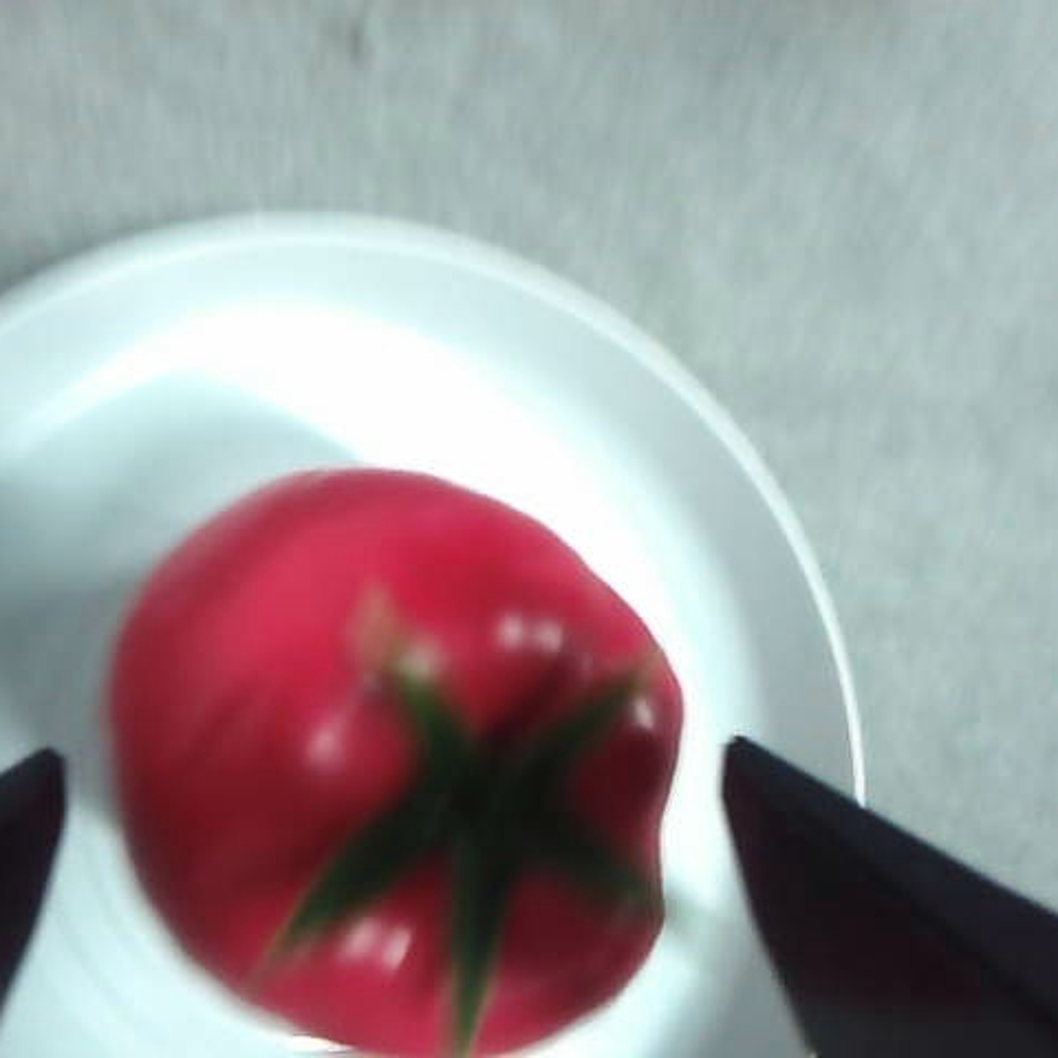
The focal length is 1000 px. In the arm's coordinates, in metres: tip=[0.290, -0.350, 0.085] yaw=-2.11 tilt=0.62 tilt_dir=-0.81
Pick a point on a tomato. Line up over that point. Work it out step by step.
Tomato: pixel (395, 759)
Where the gripper would land: (405, 770)
Error right in the image: about -0.003 m
Error up in the image: about 0.002 m
Image right, in the arm's axes = (cos(yaw), sin(yaw)) = (cos(-2.11), sin(-2.11)) = (-0.513, -0.858)
Image up, in the arm's axes = (-sin(yaw), cos(yaw)) = (0.858, -0.513)
Move = error right * image right + error up * image up = -0.003 * (-0.513, -0.858) + 0.002 * (0.858, -0.513) = (0.003, 0.002) m
Target = tip + move = (0.290, -0.350) + (0.003, 0.002) = (0.293, -0.348) m
Length of the move = sqrt(0.003^2 + 0.002^2) = 0.004 m
Lined up already (within 0.02 m)? 0.004 < 0.02, so yes
